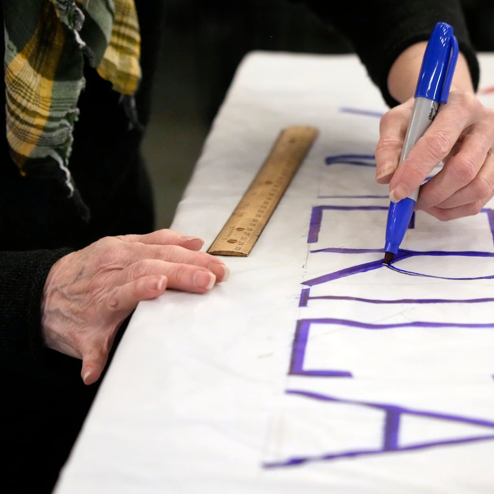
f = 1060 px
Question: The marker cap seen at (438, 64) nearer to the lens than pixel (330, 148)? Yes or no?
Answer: Yes.

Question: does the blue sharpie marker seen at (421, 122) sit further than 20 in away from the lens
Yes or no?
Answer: Yes.

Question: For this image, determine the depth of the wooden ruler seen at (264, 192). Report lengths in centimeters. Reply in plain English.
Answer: Looking through the camera, the wooden ruler seen at (264, 192) is about 69.7 cm away.

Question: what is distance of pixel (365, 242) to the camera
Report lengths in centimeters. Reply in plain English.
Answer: The camera is separated from pixel (365, 242) by 63.7 cm.

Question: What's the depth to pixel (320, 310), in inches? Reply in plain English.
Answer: In camera coordinates, pixel (320, 310) has a depth of 22.5 in.

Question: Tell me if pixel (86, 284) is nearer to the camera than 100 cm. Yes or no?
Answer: Yes.

